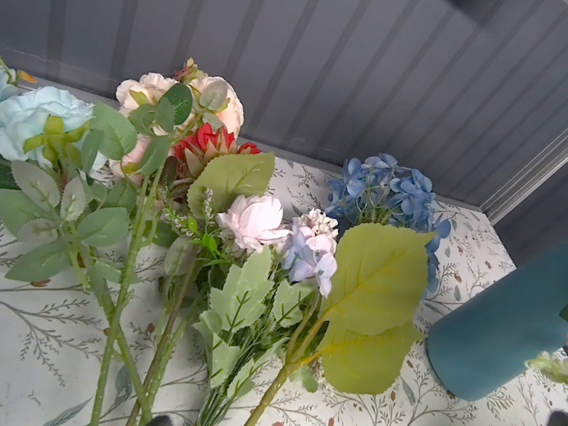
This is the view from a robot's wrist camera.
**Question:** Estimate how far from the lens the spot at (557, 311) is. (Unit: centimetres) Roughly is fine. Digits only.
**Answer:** 31

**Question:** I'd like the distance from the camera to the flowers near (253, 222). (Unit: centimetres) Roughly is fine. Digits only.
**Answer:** 30

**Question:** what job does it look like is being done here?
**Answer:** arranging artificial flowers

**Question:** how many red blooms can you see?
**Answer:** there is one red bloom.

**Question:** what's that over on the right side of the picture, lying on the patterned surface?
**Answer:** a teal vase

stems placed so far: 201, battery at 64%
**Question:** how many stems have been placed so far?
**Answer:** 201 stems have been placed so far.

